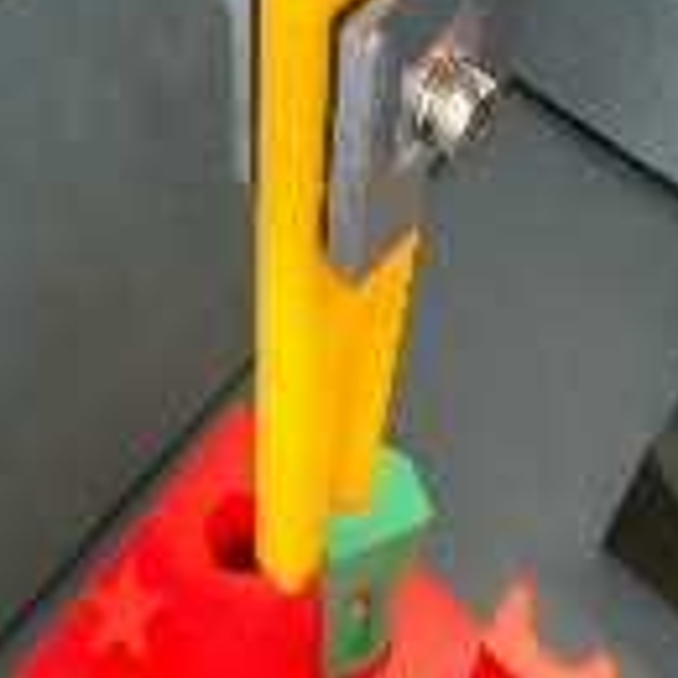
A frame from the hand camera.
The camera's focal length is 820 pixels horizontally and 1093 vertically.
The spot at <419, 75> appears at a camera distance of 11.1 cm.
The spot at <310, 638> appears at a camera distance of 37.8 cm.
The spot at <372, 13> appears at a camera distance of 11.6 cm.
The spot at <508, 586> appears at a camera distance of 45.3 cm.
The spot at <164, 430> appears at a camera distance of 46.9 cm.
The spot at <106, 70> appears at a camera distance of 45.0 cm.
